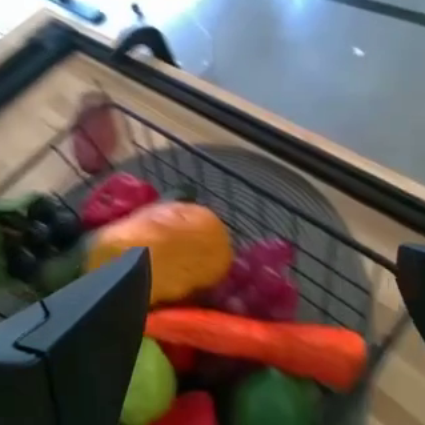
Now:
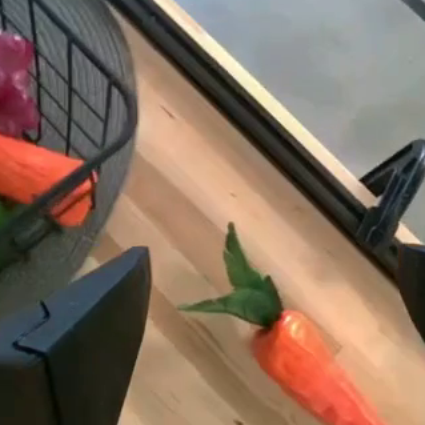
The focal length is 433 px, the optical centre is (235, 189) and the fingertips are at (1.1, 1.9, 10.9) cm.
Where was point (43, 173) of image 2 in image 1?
[329, 351]
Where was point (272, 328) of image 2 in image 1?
out of view
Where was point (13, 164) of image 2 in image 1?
[306, 348]
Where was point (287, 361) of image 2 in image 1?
out of view
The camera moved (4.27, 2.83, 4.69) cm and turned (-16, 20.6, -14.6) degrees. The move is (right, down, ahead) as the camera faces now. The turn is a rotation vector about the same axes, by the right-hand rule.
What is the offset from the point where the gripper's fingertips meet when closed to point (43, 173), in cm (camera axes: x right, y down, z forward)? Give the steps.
Match in image 1: (329, 351)
Lens distortion: small
Corrected for the turn = (329, 351) rotated by (16, -20.6, 14.6) degrees = (145, 221)
Parallax in x = 145 − 43 = 102 px
Pixels from centre = 145 − 235 = -90 px
Depth = (focal length × move right − pixels from centre × move ahead) / parallax = (433 × 4.27 − (-90) × 4.69) / 102 = (1848.91 − (-422.1)) / 102 = 2271.01 / 102 = 22.3 cm
Right of the camera = (x − centre x) × depth / focal length = (43 − 235) × 22.3 / 433 = -9.9 cm
Down from the camera = (y − centre y) × depth / focal length = (173 − 189) × 22.3 / 433 = -0.8 cm
From the fingertips = (right, down, depth) − fingertips = (-9.9, -0.8, 22.3) − (1.1, 1.9, 10.9) = (-11.0, -2.7, 11.4) cm
Would closing now pinch that exact spot? no
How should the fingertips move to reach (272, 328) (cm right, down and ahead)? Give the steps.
Match in image 1: out of view, so can't triangulate
Depth ≈ 26.9 cm
Right of the camera = (x − centre x) × depth / focal length = (272 − 235) × 26.9 / 433 = 2.3 cm
Down from the camera = (y − centre y) × depth / focal length = (328 − 189) × 26.9 / 433 = 8.6 cm
From the fingertips = (right, down, depth) − fingertips = (2.3, 8.6, 26.9) − (1.1, 1.9, 10.9) = (1.2, 6.7, 16.0) cm
Would closing now pinch that exact spot? no
